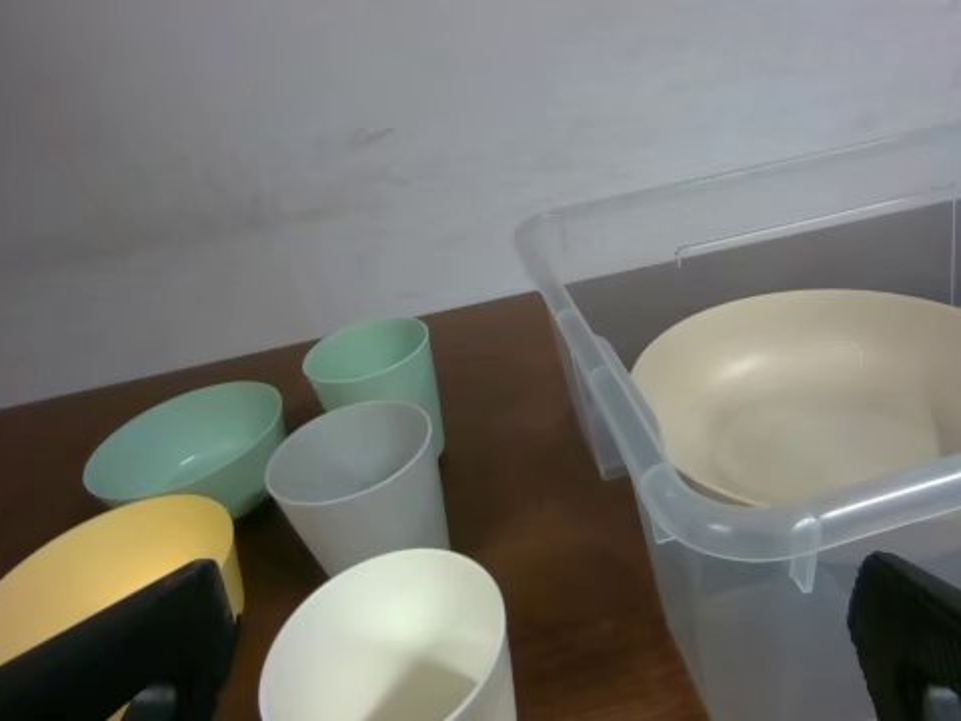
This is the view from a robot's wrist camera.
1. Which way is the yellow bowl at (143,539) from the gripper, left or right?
left
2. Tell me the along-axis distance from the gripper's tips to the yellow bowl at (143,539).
19 centimetres
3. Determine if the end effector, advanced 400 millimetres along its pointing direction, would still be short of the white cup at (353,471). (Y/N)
N
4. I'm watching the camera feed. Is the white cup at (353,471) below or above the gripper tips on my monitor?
above
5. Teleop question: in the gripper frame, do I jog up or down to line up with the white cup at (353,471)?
down
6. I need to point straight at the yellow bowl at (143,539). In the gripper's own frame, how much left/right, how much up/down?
left 21 centimetres; down 16 centimetres
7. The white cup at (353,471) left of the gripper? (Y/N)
Y
